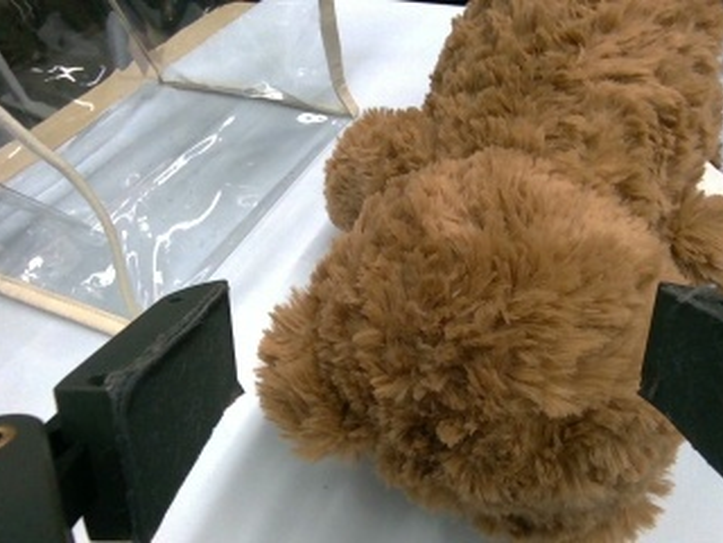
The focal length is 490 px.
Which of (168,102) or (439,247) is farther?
(168,102)

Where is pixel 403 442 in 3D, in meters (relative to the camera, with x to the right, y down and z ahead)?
(0.012, 0.048, 0.136)

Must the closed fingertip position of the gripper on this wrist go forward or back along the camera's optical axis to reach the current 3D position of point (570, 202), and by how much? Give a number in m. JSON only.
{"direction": "forward", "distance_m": 0.020}

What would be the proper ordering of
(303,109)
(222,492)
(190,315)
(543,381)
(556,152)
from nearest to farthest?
(190,315), (543,381), (556,152), (222,492), (303,109)

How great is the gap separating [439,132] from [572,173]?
0.06m

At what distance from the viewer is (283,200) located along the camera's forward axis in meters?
0.34

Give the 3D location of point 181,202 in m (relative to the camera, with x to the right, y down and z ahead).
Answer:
(-0.125, -0.048, 0.352)

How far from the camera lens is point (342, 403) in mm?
156

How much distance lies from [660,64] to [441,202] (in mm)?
89

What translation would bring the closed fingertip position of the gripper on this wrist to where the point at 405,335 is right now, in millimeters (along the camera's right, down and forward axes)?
(-5, 10, 21)

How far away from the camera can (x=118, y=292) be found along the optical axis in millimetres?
300

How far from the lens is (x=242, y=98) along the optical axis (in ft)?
1.44

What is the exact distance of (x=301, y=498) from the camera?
210mm

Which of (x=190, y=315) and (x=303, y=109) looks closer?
(x=190, y=315)

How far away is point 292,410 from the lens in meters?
0.17

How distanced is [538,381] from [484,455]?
0.03 m

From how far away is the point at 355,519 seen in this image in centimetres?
20.2

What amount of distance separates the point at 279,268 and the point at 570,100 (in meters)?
0.20

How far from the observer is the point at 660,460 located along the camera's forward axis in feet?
0.42

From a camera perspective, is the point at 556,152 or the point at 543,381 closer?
the point at 543,381

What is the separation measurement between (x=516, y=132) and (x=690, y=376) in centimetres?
10.3

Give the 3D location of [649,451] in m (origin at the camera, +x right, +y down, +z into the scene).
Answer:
(0.075, 0.047, 0.123)

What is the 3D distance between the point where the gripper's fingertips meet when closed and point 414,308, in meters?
0.02

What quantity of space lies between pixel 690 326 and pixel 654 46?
4.92 inches

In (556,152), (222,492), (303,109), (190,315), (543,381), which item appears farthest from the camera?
(303,109)

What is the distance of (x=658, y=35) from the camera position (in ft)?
0.51

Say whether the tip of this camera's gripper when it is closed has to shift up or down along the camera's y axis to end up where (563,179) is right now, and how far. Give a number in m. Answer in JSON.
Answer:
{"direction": "up", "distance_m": 0.034}
